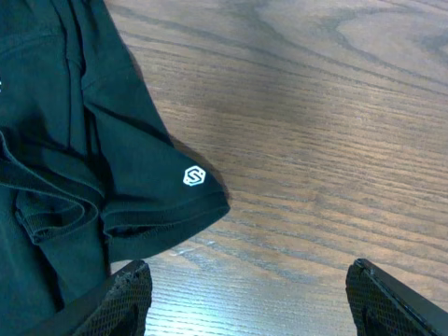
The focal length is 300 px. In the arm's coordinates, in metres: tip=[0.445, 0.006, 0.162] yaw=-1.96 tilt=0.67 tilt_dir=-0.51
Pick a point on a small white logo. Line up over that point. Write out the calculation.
Small white logo: at (195, 175)
Where the gripper would land: (229, 249)
Error right in the picture ≈ -0.031 m
Error up in the picture ≈ 0.060 m
Picture right, in the arm's axes = (cos(yaw), sin(yaw)) = (cos(-1.96), sin(-1.96)) = (-0.379, -0.925)
Picture up, in the arm's axes = (-sin(yaw), cos(yaw)) = (0.925, -0.379)
Move = error right × picture right + error up × picture up = -0.031 × (-0.379, -0.925) + 0.060 × (0.925, -0.379) = (0.067, 0.006) m
Target = tip + move = (0.445, 0.006) + (0.067, 0.006) = (0.512, 0.012) m
Distance to move = √(0.067² + 0.006²) = 0.067 m
Lined up before moving (within 0.02 m)? 0.067 ≥ 0.02, so no
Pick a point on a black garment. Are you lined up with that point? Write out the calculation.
Black garment: at (78, 195)
Where the gripper would land: (229, 249)
Error right in the picture ≈ -0.113 m
Error up in the picture ≈ 0.039 m
Picture right, in the arm's axes = (cos(yaw), sin(yaw)) = (cos(-1.96), sin(-1.96)) = (-0.379, -0.925)
Picture up, in the arm's axes = (-sin(yaw), cos(yaw)) = (0.925, -0.379)
Move = error right × picture right + error up × picture up = -0.113 × (-0.379, -0.925) + 0.039 × (0.925, -0.379) = (0.079, 0.090) m
Target = tip + move = (0.445, 0.006) + (0.079, 0.090) = (0.524, 0.096) m
Distance to move = √(0.079² + 0.090²) = 0.120 m
Lined up (within 0.02 m)? 0.120 ≥ 0.02, so no
